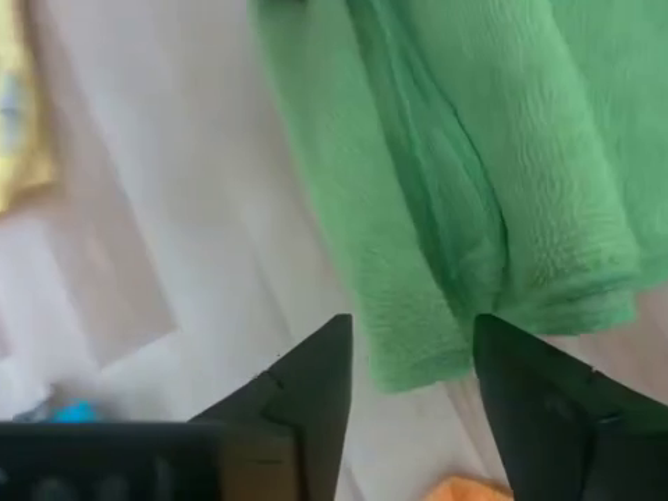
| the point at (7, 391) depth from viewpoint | 21.4 cm. |
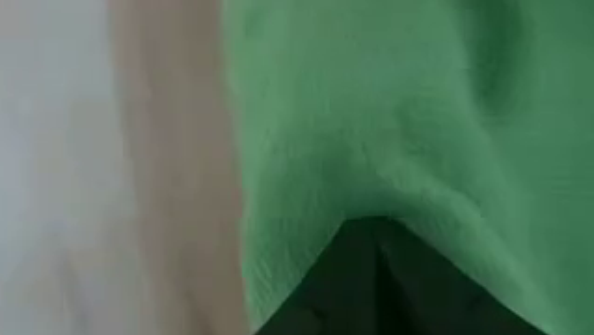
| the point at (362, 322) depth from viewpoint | 6.9 cm. |
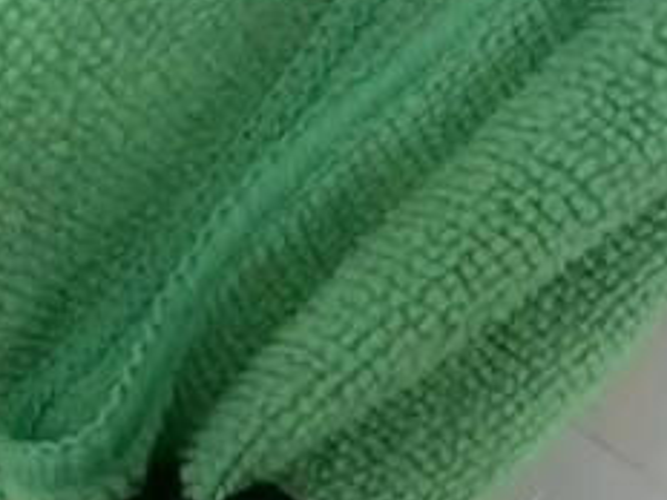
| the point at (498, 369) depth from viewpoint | 10.8 cm. |
